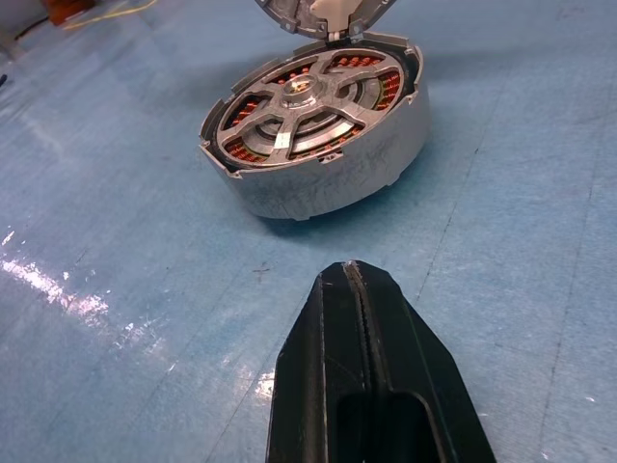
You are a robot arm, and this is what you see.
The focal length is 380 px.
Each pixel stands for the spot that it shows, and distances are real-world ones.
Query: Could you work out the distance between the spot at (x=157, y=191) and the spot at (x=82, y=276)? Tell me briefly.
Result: About 0.059 m.
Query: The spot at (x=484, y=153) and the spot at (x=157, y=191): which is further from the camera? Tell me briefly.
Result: The more distant is the spot at (x=157, y=191).
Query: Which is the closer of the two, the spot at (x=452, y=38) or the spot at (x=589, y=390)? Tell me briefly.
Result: That's the spot at (x=589, y=390).
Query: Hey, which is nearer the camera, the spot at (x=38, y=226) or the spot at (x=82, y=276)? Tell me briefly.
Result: Pretty sure it's the spot at (x=82, y=276).
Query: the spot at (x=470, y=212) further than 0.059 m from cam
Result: yes
